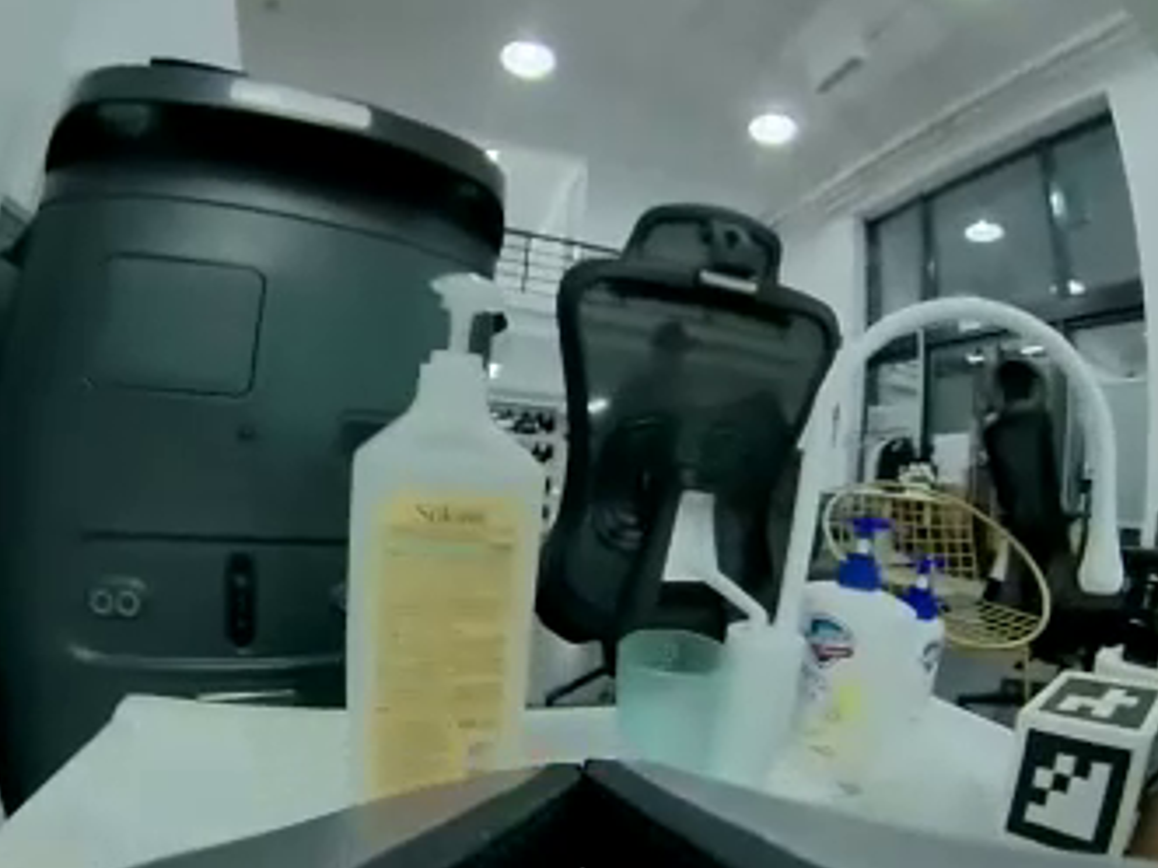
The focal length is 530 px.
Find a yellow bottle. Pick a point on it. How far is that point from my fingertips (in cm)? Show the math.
Where the fingertips would meet: pixel (622, 740), depth ≈ 11.0 cm
Yellow bottle: pixel (442, 561), depth ≈ 24.7 cm
Ahead = object depth − fingertip depth = 24.7 − 11.0 = 13.7 cm
Right of the fingertips ≈ -7.7 cm
Down from the fingertips ≈ -2.3 cm
Distance = √(ahead² + right² + down²) = √(13.7² + (-7.7)² + (-2.3)²) = 15.9 cm
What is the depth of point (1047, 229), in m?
3.68
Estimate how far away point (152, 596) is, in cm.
39.5
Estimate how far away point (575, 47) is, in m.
4.05
